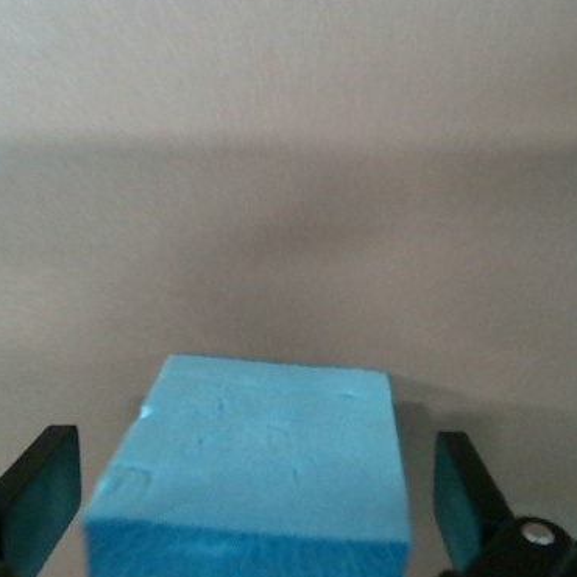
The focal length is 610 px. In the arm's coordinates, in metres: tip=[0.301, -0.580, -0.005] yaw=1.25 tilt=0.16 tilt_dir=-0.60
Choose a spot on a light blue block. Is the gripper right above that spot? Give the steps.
Light blue block: pixel (254, 484)
Where the gripper would land: (258, 460)
Offset right in the image ≈ 0.005 m
Offset up in the image ≈ 0.025 m, after correcting for the viewing angle (in raw pixels, the point is below the landing spot)
Image right, in the arm's axes = (cos(yaw), sin(yaw)) = (cos(1.25), sin(1.25)) = (0.315, 0.949)
Image up, in the arm's axes = (-sin(yaw), cos(yaw)) = (-0.949, 0.315)
Move = offset right · image right + offset up · image up = 0.005 · (0.315, 0.949) + 0.025 · (-0.949, 0.315) = (-0.022, 0.013) m
Goal = tip + move = (0.301, -0.580) + (-0.022, 0.013) = (0.279, -0.567) m
Length of the move = √((-0.022)² + 0.013²) = 0.026 m
Lined up (within 0.02 m)? 0.026 ≥ 0.02, so no
